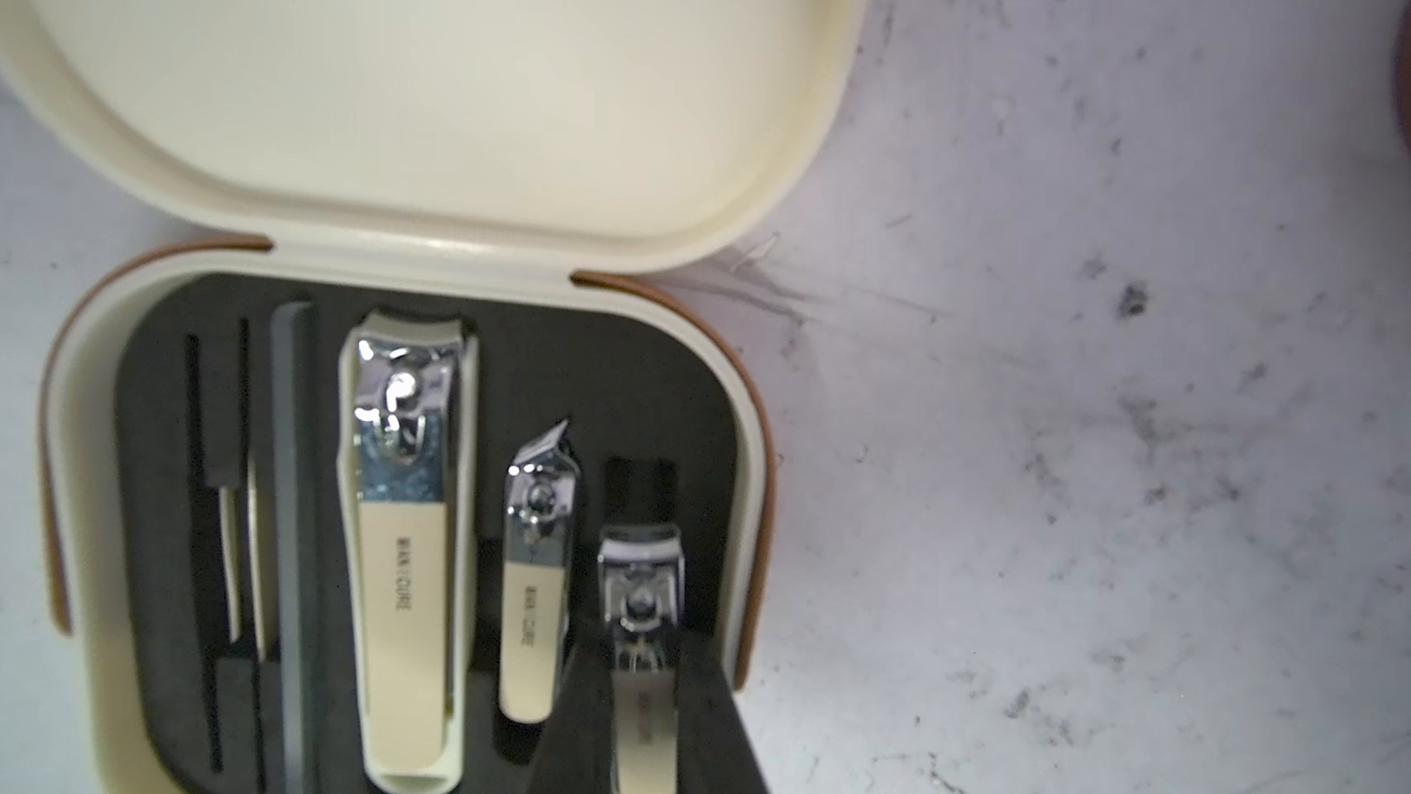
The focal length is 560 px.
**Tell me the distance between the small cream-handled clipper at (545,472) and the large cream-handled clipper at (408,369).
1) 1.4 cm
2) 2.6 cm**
2)

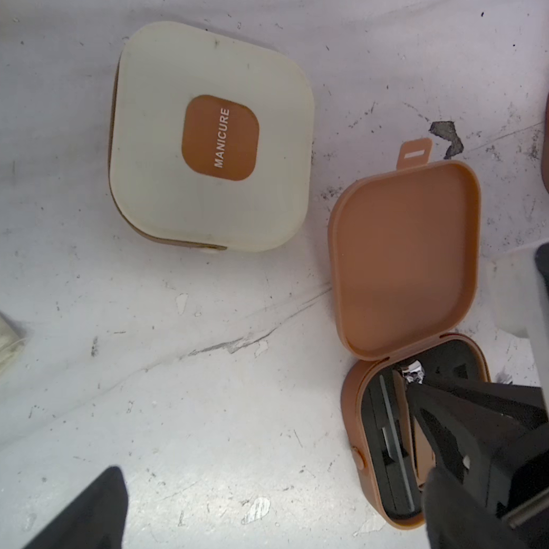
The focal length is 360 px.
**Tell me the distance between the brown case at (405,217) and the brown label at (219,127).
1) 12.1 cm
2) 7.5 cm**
1)

